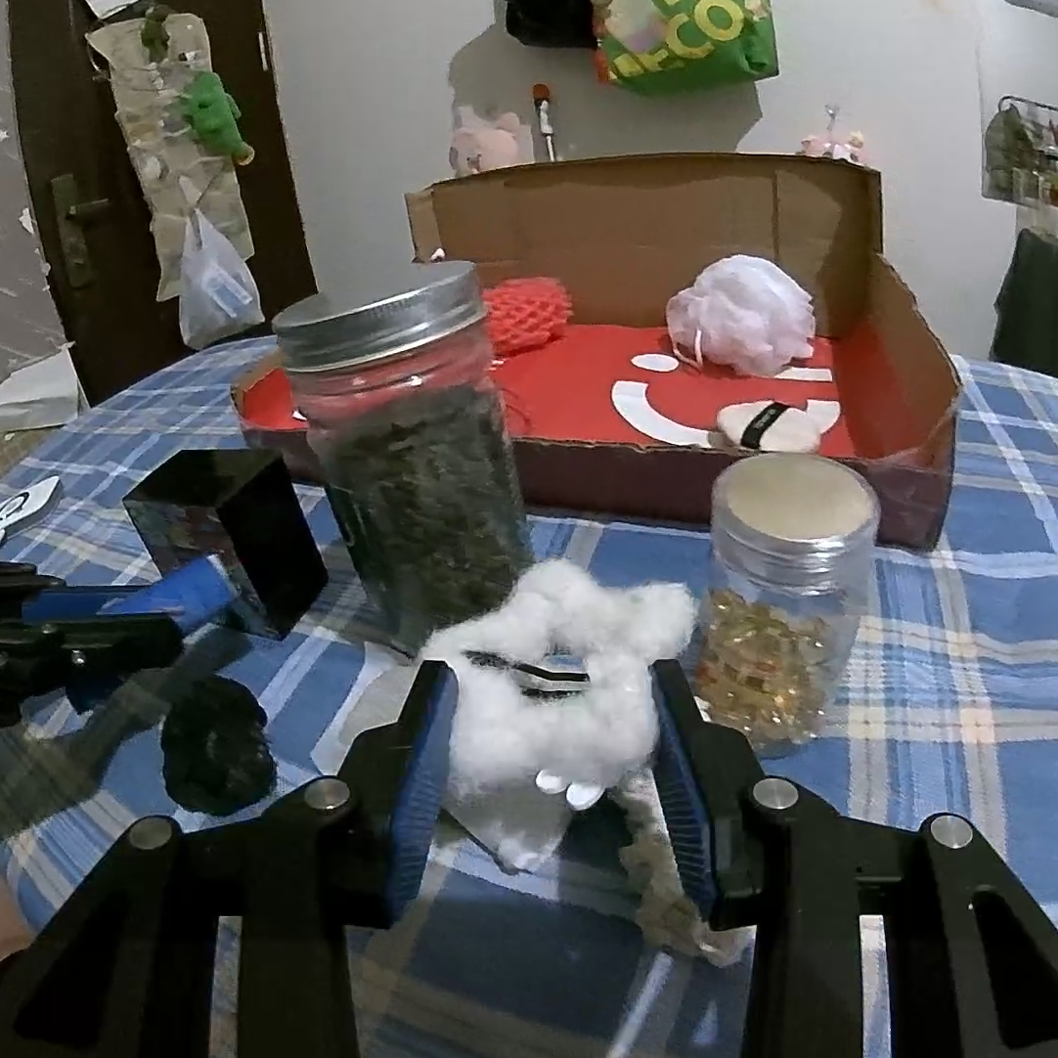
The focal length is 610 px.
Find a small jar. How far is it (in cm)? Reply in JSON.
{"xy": [792, 577], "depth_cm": 12.4}
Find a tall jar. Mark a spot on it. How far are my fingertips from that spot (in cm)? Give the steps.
Where the fingertips would meet: pixel (550, 690), depth ~ 12.9 cm
Tall jar: pixel (390, 361), depth ~ 13.2 cm
Ahead = object depth - fingertip depth = 13.2 - 12.9 = 0.3 cm
Right of the fingertips ~ -3.7 cm
Down from the fingertips ~ -7.4 cm
Distance = sqrt(ahead**2 + right**2 + down**2) = sqrt(0.3**2 + (-3.7)**2 + (-7.4)**2) = 8.3 cm
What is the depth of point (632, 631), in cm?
12.3
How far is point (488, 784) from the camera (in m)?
0.11
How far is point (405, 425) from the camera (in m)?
0.14
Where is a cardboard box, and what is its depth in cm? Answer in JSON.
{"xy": [624, 229], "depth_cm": 42.4}
